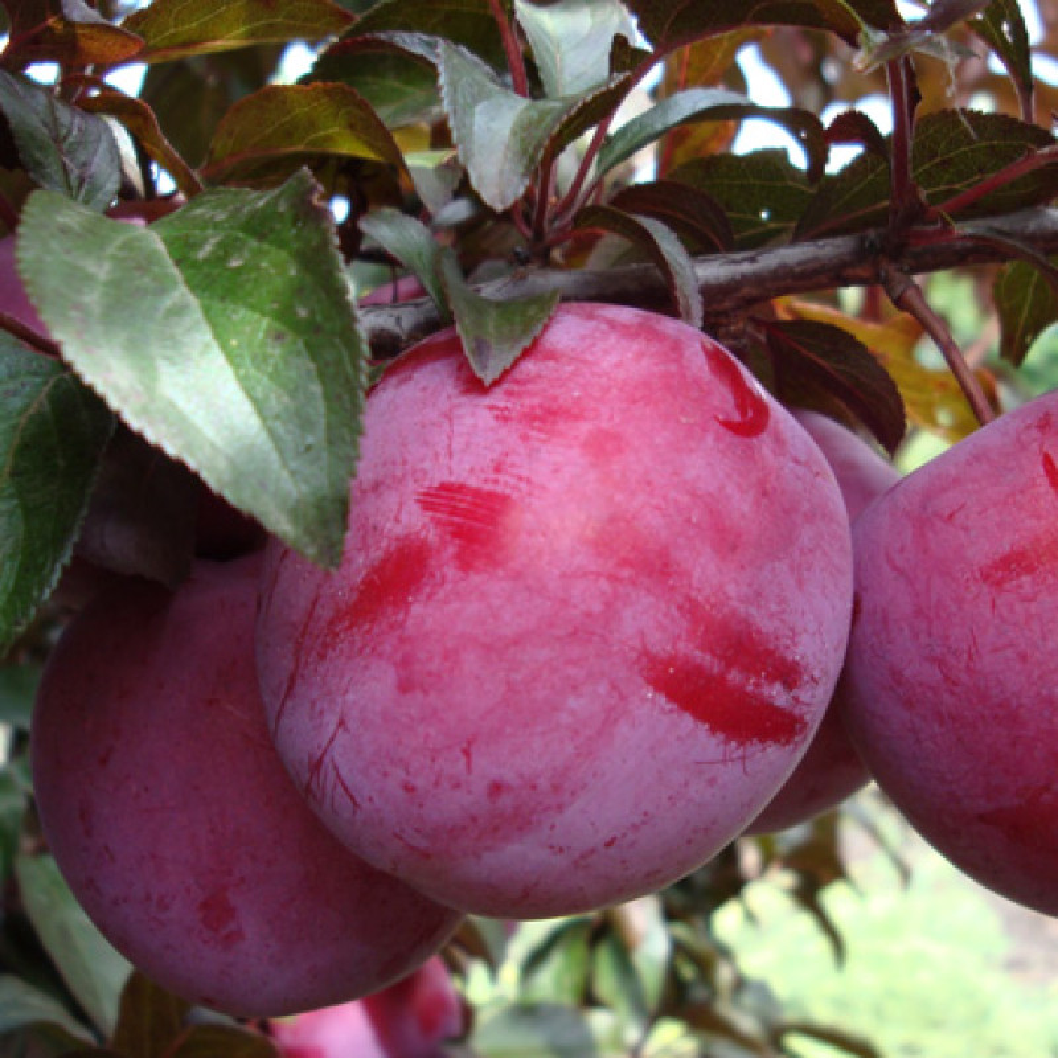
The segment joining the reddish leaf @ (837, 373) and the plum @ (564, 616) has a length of 6.6 centimeters.
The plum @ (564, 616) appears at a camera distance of 15.1 centimeters.
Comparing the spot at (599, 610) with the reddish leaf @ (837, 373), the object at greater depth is the reddish leaf @ (837, 373).
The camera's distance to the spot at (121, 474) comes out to 17.1 centimeters.
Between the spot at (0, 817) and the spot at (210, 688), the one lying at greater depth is the spot at (0, 817).
